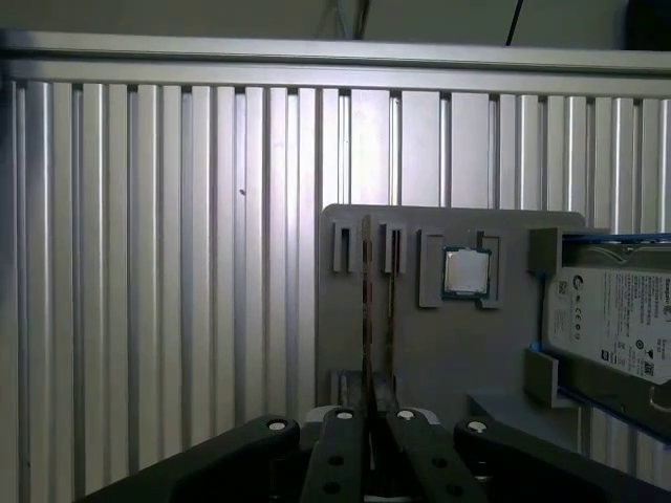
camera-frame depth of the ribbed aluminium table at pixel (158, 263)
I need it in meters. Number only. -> 0.310
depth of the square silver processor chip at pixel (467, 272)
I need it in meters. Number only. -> 0.303
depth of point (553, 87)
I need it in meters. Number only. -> 0.324
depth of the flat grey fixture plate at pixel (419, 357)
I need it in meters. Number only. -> 0.314
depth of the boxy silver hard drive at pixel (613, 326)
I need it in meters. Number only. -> 0.242
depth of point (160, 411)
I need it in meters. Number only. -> 0.312
